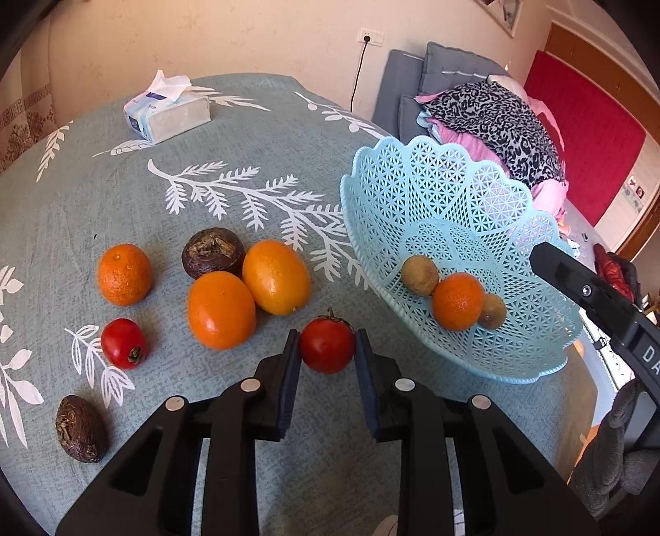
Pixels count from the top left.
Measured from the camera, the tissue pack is twenty-one centimetres away.
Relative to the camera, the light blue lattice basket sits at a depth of twenty-two centimetres.
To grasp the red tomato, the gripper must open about three centimetres.
